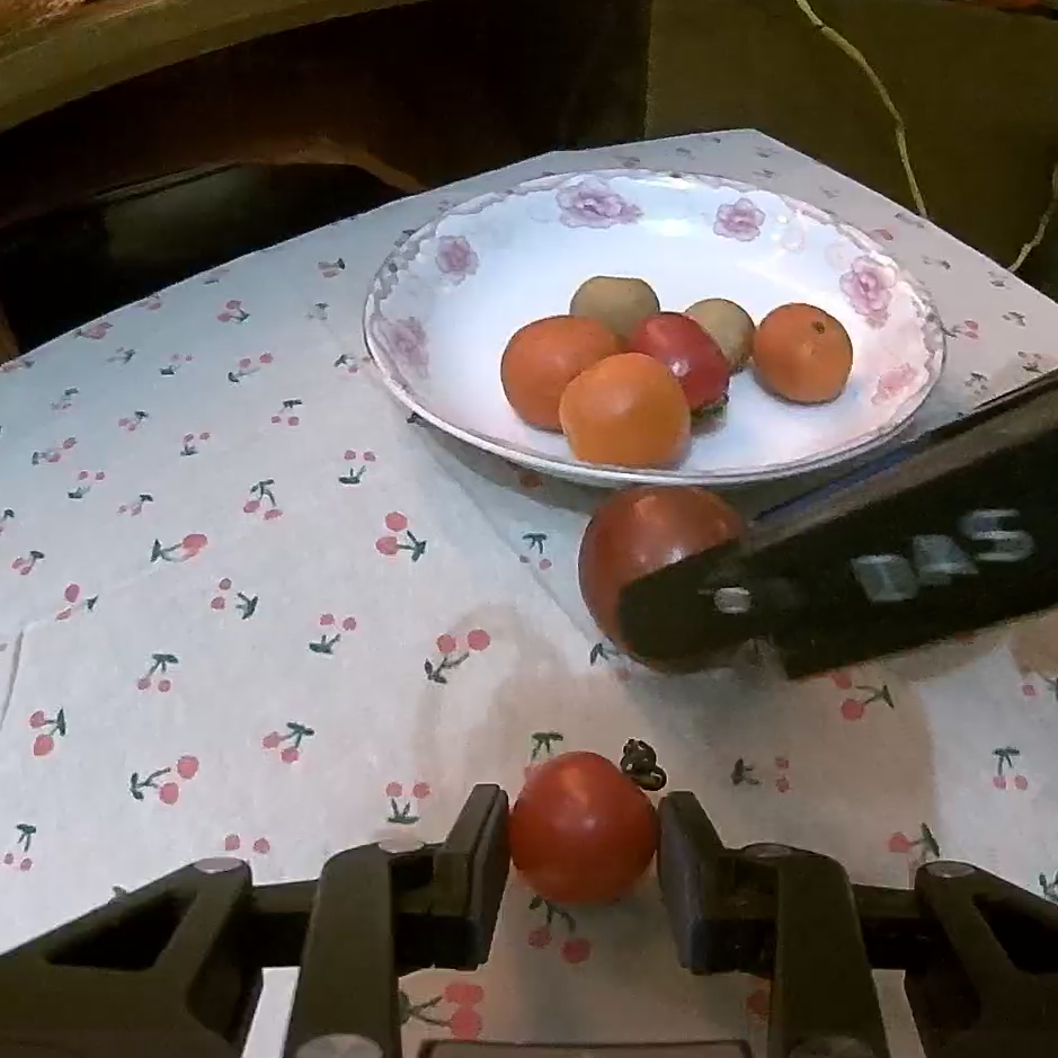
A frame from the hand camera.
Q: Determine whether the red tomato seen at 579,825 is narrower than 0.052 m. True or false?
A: True.
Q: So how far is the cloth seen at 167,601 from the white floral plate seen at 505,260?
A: 0.173 m.
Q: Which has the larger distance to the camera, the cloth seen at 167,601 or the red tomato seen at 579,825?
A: The cloth.
